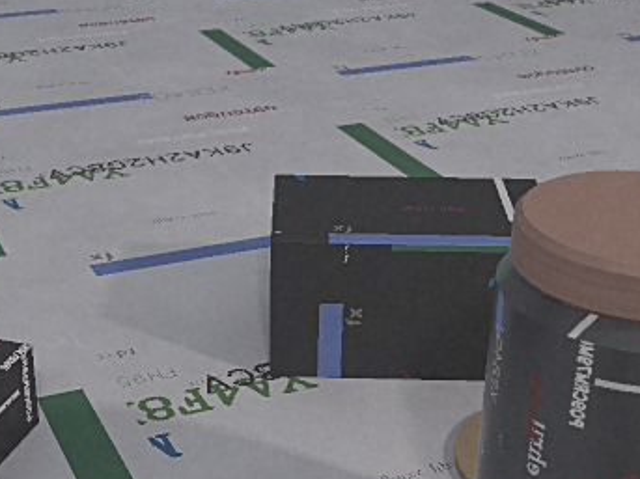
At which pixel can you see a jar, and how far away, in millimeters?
(622,427), 300 millimeters

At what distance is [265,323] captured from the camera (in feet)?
1.787

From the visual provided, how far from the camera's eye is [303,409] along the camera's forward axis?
0.480 metres

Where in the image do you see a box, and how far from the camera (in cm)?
(387,274), 48.3 cm

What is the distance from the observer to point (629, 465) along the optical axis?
0.304 m

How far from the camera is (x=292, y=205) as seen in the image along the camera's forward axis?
50.9cm

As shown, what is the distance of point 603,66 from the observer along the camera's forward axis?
0.931 m

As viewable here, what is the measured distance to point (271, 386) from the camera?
0.495m

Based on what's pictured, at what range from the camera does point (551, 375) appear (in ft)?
1.000
